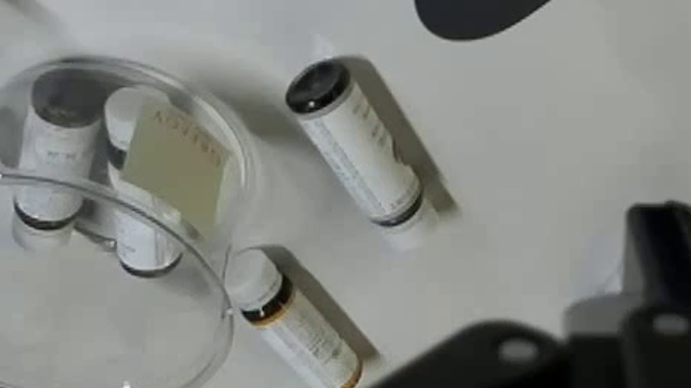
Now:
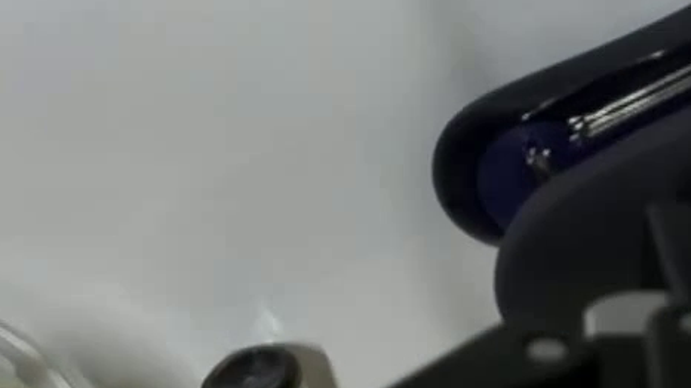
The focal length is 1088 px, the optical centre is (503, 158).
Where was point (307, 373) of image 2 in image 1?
[356, 75]
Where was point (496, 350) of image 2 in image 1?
on the gripper
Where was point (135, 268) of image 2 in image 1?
[225, 20]
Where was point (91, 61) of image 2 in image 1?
out of view
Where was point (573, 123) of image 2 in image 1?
out of view
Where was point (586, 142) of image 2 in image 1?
out of view
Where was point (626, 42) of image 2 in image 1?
out of view
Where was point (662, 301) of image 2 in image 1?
on the gripper
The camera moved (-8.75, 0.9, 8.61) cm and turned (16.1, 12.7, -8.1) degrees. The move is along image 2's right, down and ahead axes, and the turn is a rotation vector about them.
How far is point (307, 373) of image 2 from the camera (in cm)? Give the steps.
Match in image 1: (356, 75)
Lens distortion: small
Without the rotation = (356, 75) rotated by (-16.1, -12.7, 8.1) degrees = (85, 349)
Parallax in x = 85 − 307 = -222 px
Pixels from centre = 85 − 503 = -418 px
Depth = (focal length × move right − pixels from centre × move ahead) / parallax = (1088 × (-8.75) − (-418) × 8.61) / (-222) = (-9520 − (-3598.98)) / (-222) = -5921.02 / (-222) = 26.7 cm
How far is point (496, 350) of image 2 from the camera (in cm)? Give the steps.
Match in image 1: it moves with the camera, so can't triangulate
Estimated depth ≈ 12.0 cm
